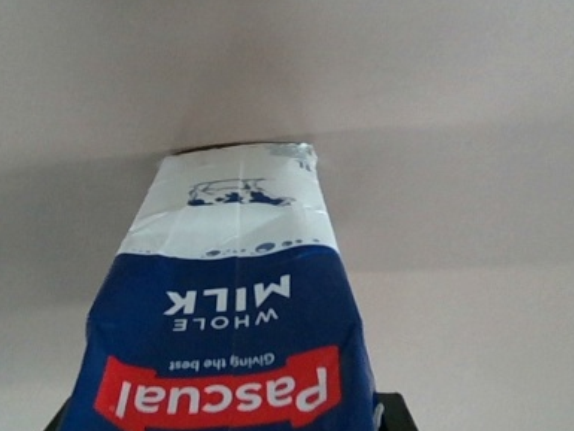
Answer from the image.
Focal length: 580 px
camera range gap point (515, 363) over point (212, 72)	8.8 cm
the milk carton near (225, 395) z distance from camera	12.0 cm
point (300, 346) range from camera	13.3 cm
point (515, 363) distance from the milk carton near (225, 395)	27.5 cm
